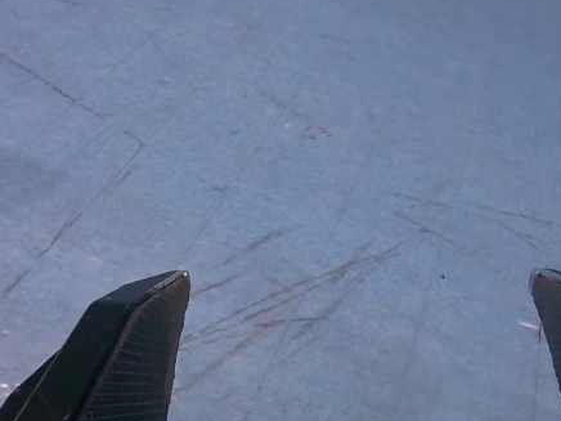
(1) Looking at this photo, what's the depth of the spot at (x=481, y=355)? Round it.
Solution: 16 cm.
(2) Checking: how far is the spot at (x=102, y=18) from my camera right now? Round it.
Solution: 24 cm.
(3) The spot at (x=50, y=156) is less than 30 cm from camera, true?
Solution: Yes.
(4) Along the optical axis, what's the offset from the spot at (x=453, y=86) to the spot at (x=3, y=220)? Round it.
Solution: -9 cm.
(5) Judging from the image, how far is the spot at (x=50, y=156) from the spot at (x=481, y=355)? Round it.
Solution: 16 cm.
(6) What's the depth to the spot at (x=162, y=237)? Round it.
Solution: 17 cm.
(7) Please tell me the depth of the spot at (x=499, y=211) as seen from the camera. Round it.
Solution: 20 cm.
